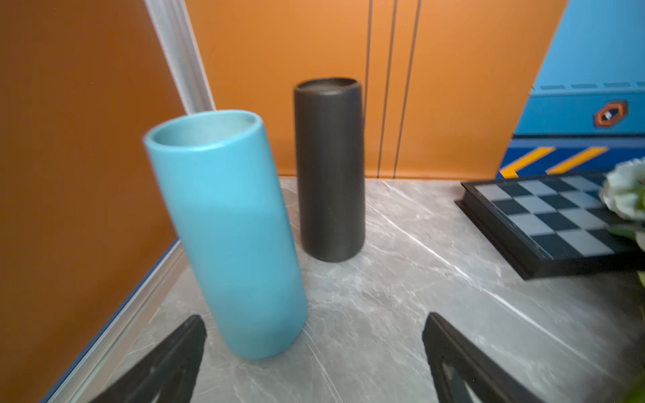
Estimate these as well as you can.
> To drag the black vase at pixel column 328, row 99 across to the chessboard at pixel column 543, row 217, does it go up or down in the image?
down
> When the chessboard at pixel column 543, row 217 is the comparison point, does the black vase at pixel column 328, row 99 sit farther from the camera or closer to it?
closer
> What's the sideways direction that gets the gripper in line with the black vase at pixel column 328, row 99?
right
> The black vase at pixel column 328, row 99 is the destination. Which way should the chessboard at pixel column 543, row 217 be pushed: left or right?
left
